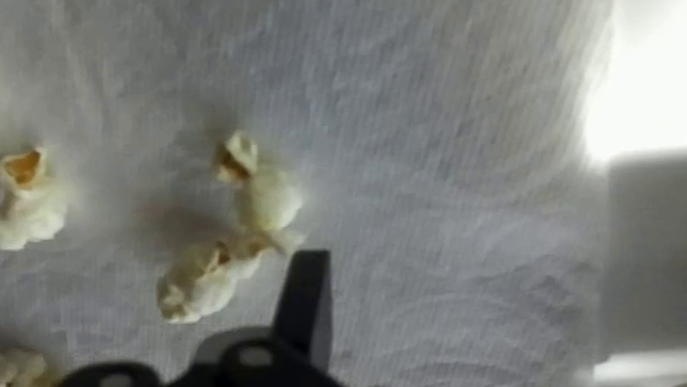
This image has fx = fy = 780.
Query: Does the camera see pixel (619,132) at a greater distance than pixel (337,181)? Answer yes or no.
Result: No
Query: Say the depth of pixel (18,324). In mm, please.
Result: From the lens, pixel (18,324) is about 221 mm away.
Query: Find the depth of pixel (642,190). In mm, please.
Result: The depth of pixel (642,190) is 149 mm.
Query: Need depth of pixel (576,103) from the camera. In mm, please.
Result: The camera is separated from pixel (576,103) by 144 mm.
Query: From this vantage point, how far off is pixel (46,159)? In mm, please.
Result: The image puts pixel (46,159) at a depth of 187 mm.
